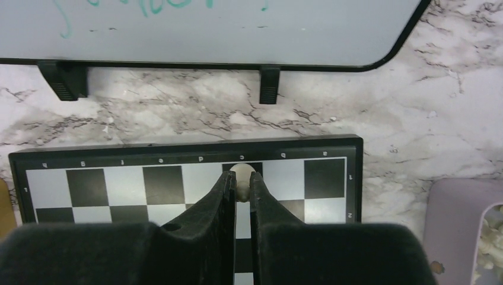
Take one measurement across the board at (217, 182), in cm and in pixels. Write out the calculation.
Actual size ≈ 27.8 cm
Endpoints: (17, 188), (361, 179)
Size in the image = √((361 - 17)² + (188 - 179)²) = 344 px
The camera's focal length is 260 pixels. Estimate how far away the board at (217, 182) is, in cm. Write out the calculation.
Depth = focal length × actual size / size in the image = 260 × 27.8 / 344 = 21.0 cm
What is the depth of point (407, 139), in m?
0.210
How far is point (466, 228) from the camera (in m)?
0.178
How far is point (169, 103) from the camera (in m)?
0.210
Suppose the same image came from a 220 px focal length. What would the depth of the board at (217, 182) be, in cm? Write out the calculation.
Depth = focal length × actual size / size in the image = 220 × 27.8 / 344 = 17.8 cm
